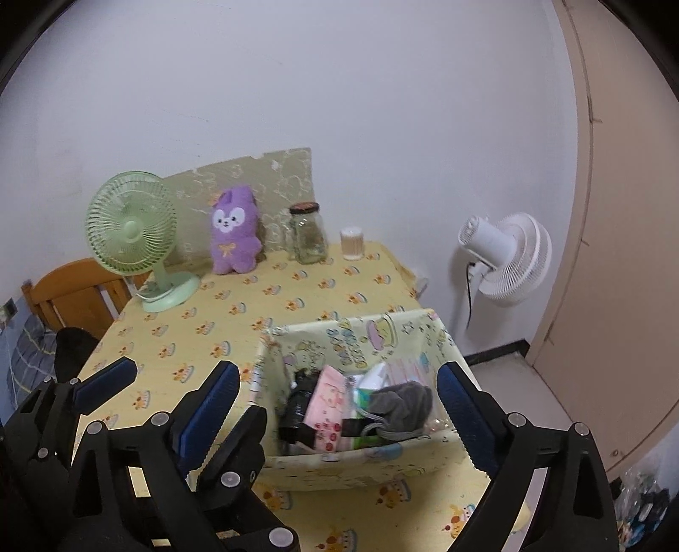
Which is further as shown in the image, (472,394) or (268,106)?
(268,106)

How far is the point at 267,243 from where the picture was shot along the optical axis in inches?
27.97

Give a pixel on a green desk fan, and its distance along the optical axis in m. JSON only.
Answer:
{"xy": [136, 238], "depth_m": 0.381}

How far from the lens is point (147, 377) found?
0.333m

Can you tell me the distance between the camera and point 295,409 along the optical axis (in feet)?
0.741

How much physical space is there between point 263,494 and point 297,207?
0.551 metres

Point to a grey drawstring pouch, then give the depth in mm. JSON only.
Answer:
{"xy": [401, 410], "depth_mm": 188}

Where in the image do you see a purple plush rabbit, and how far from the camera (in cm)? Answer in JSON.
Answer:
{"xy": [234, 232], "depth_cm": 58.1}

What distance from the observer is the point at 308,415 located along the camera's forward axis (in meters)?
0.215

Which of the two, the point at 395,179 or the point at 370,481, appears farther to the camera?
the point at 395,179

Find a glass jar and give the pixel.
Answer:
[308, 234]

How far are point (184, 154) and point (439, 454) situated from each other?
0.792m

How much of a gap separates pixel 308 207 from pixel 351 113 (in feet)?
0.934

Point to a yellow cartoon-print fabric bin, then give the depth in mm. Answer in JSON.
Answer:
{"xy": [352, 340], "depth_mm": 285}

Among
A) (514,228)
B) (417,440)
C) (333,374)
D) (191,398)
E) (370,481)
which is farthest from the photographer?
(514,228)

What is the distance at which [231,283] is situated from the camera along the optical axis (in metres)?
0.582

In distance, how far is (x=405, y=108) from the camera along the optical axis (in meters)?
0.557

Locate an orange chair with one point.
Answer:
(77, 293)

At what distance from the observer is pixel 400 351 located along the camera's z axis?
299 millimetres

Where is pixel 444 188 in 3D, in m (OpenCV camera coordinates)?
(0.316, -0.308, 0.687)

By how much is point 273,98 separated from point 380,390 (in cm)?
67.3

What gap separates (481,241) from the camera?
0.591 metres

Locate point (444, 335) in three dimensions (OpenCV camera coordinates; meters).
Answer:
(0.108, 0.044, 0.248)
